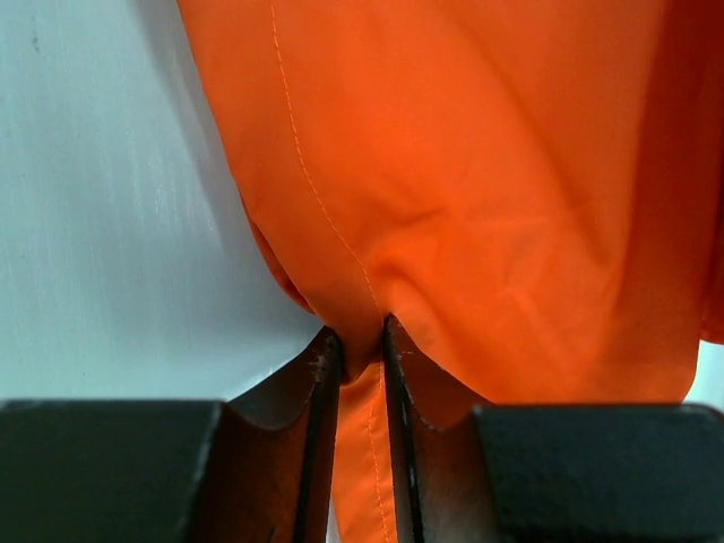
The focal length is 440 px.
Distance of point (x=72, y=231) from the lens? It's 10.8 cm away.
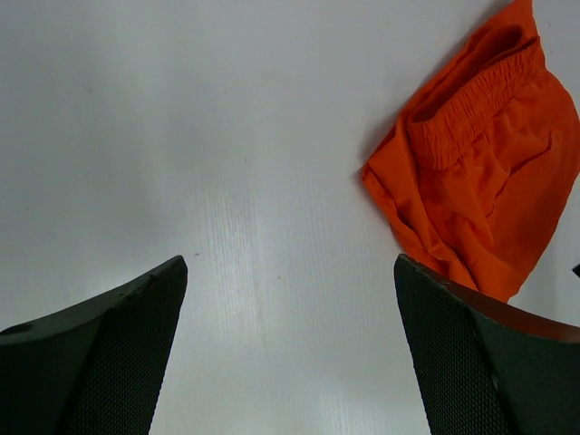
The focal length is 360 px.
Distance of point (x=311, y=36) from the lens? It's 27.2 cm away.
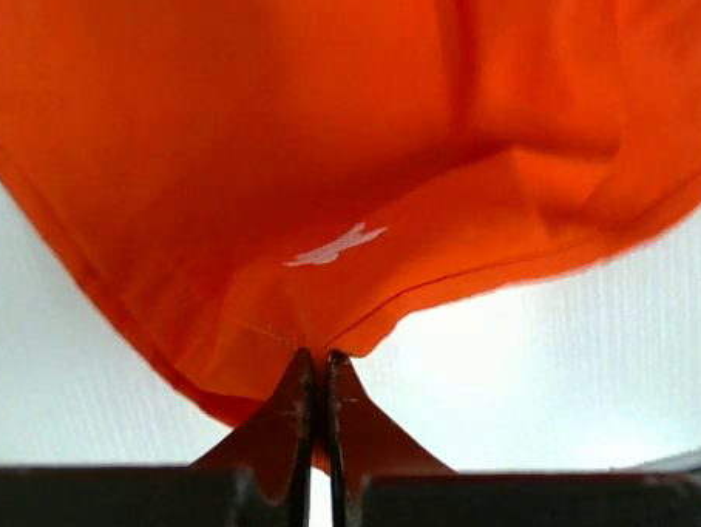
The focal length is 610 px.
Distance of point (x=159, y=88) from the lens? It's 19.4 cm away.
